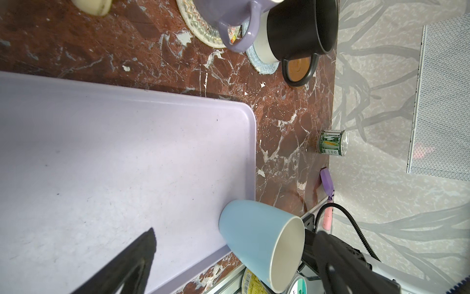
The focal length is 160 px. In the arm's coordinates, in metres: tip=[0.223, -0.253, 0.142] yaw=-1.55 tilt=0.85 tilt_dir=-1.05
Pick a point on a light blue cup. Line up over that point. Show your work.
Light blue cup: at (257, 236)
Going straight down, the gripper lands at: (154, 186)
Offset right in the image ≈ 0.084 m
Offset up in the image ≈ -0.059 m
Image right, in the arm's axes = (cos(yaw), sin(yaw)) = (cos(-1.55), sin(-1.55)) = (0.021, -1.000)
Image up, in the arm's axes = (-sin(yaw), cos(yaw)) = (1.000, 0.021)
Move = offset right * image right + offset up * image up = 0.084 * (0.021, -1.000) + (-0.059) * (1.000, 0.021) = (-0.057, -0.085) m
New position = tip + move = (0.223, -0.253) + (-0.057, -0.085) = (0.166, -0.338) m
Length of the move = sqrt((-0.057)^2 + (-0.085)^2) = 0.102 m
Lined up before moving (within 0.02 m)? 0.102 >= 0.02, so no
